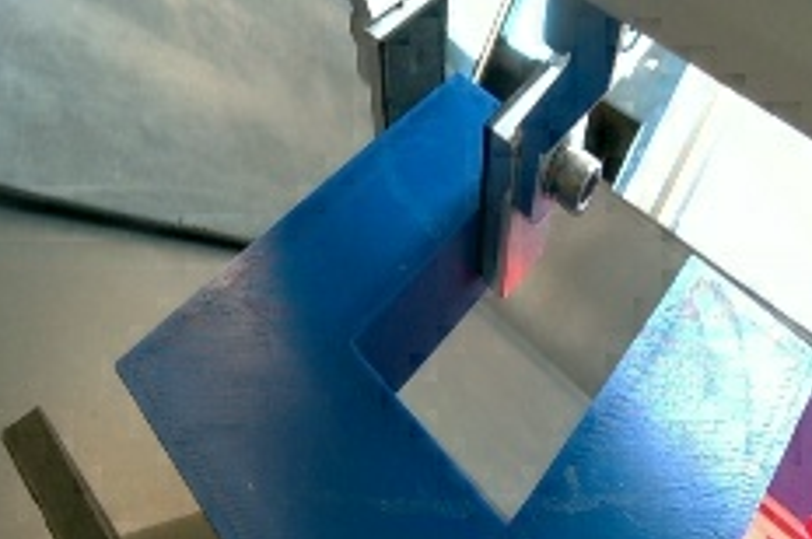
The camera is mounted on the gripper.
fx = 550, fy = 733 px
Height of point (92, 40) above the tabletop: 5.1 centimeters.
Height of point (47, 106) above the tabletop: 2.9 centimeters.
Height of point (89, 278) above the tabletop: 0.0 centimeters.
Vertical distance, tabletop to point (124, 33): 5.8 centimeters.
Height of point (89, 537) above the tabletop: 3.8 centimeters.
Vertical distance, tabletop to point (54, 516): 3.6 centimeters.
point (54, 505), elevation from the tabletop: 3.6 centimeters.
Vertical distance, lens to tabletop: 10.5 centimeters.
